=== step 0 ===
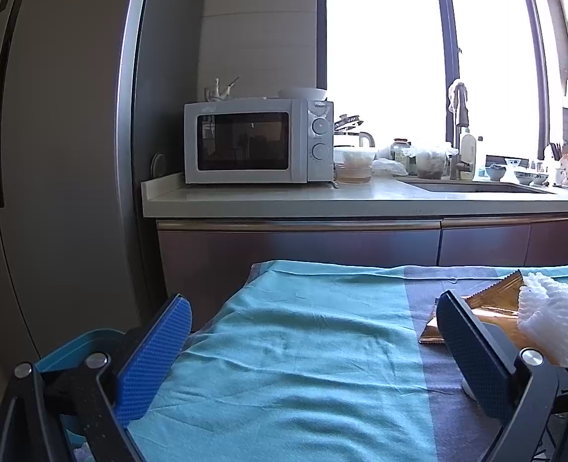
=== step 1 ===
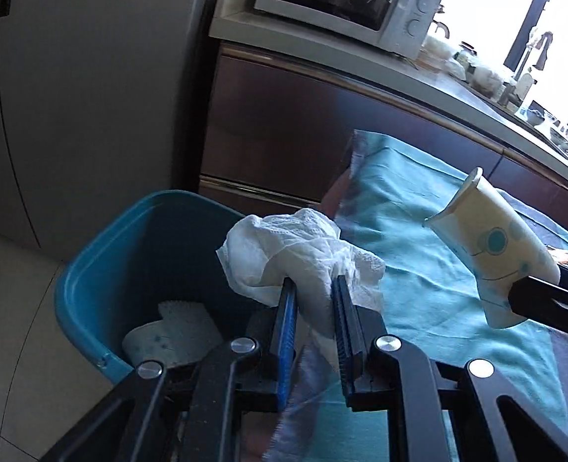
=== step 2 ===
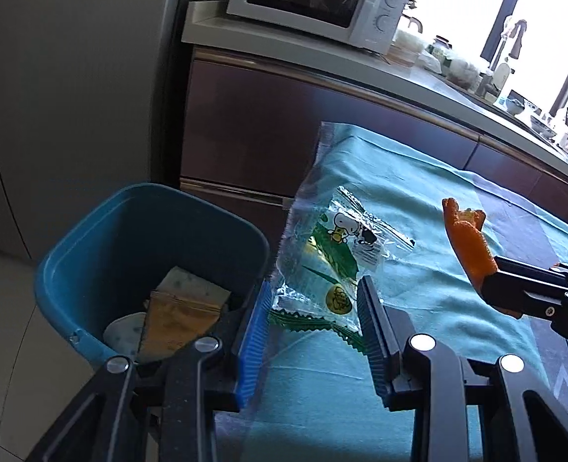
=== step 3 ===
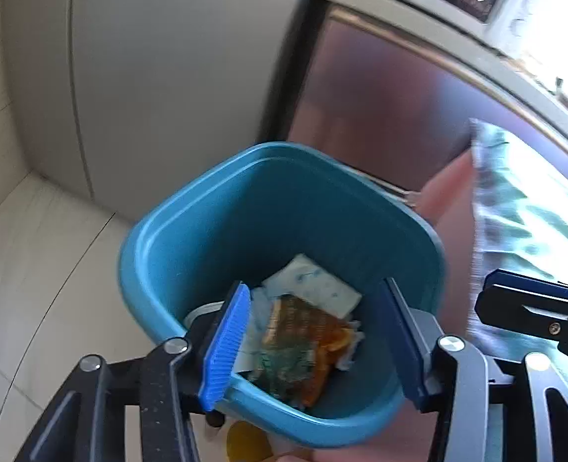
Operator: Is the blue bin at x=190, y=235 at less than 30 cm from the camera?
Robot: Yep.
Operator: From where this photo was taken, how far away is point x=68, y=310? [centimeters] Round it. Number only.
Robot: 70
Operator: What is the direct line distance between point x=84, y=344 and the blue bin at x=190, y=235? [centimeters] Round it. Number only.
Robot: 72
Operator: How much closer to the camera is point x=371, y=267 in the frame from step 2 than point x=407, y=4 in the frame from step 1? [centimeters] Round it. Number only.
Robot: 41
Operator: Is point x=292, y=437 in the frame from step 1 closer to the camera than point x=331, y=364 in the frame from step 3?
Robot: Yep.
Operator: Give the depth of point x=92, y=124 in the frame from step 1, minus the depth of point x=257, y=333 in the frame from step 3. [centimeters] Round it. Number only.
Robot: 26
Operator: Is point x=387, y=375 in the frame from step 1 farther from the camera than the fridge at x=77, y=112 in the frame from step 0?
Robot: Nope.
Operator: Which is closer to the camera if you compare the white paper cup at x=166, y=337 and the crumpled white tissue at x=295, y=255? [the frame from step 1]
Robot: crumpled white tissue
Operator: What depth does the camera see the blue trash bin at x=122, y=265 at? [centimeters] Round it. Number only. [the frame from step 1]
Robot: 29
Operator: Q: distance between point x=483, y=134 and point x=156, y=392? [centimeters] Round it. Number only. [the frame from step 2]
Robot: 85
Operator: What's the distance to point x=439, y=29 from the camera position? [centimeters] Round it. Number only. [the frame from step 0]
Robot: 117
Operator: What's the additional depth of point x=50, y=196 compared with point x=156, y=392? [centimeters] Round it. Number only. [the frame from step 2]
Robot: 56
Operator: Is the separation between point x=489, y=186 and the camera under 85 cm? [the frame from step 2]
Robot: Yep.
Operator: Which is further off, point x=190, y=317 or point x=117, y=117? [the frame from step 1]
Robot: point x=117, y=117
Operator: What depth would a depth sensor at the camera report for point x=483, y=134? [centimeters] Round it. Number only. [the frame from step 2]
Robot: 65
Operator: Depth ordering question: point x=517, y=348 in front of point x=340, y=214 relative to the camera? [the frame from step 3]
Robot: Yep.
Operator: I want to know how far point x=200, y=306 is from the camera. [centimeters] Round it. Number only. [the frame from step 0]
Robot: 78
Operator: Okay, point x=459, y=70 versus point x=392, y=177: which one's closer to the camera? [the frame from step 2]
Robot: point x=392, y=177
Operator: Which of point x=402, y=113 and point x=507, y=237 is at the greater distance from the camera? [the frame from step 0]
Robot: point x=402, y=113
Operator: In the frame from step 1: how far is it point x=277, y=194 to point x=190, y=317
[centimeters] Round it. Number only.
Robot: 46
